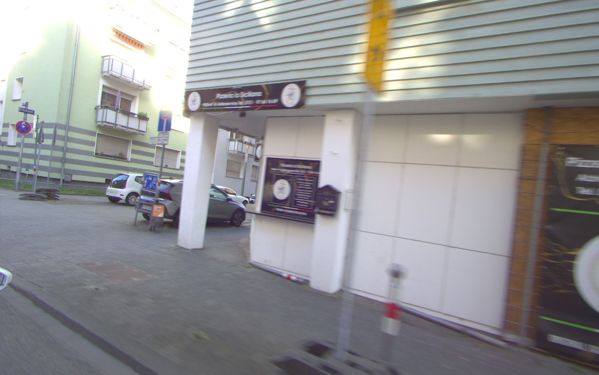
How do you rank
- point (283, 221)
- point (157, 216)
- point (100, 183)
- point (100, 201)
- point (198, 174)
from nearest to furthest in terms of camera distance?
point (283, 221), point (198, 174), point (157, 216), point (100, 201), point (100, 183)

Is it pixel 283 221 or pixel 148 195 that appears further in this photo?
pixel 148 195

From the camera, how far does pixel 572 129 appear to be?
3.87 m

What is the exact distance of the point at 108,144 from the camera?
1883cm

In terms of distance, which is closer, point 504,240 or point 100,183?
point 504,240

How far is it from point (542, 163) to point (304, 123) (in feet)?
12.2

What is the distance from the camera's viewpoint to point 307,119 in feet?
19.3

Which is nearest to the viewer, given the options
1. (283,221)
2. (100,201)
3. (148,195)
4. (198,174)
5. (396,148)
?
(396,148)

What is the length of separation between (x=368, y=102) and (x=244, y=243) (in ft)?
23.5

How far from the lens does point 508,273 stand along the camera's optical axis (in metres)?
4.23

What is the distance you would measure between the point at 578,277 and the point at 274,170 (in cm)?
479

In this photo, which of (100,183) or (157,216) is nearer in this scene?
(157,216)

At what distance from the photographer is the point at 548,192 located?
156 inches

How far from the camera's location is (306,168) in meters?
5.81

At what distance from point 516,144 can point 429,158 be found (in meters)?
1.11

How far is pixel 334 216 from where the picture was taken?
5004 millimetres

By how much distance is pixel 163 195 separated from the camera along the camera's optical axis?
9.24 metres

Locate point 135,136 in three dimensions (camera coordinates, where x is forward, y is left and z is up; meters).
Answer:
(19.91, 10.72, 3.68)

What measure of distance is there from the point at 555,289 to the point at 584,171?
4.58 ft

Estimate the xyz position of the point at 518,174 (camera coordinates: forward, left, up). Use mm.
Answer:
(4220, -2976, 286)

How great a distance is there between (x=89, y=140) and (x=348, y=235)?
18.2 m

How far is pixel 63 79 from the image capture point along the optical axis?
53.3 feet

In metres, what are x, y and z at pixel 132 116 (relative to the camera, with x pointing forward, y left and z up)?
(18.32, 10.03, 4.56)
